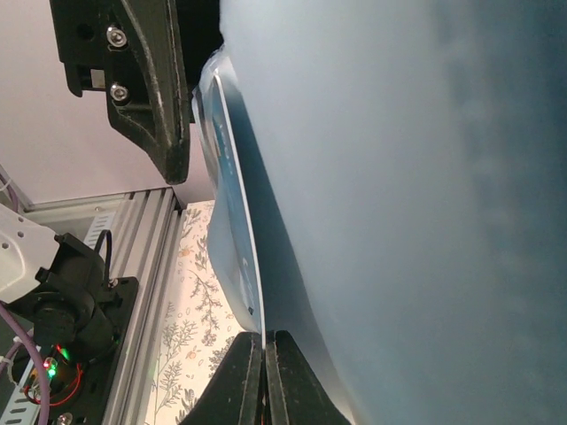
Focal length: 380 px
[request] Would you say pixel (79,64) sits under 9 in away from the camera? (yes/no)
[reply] Yes
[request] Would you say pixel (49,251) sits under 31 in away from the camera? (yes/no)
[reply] Yes
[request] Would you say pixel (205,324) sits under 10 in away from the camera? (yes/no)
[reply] No
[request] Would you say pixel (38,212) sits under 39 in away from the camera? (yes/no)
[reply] Yes
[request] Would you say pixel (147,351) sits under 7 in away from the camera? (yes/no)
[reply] No
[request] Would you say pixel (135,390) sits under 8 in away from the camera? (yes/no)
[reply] No
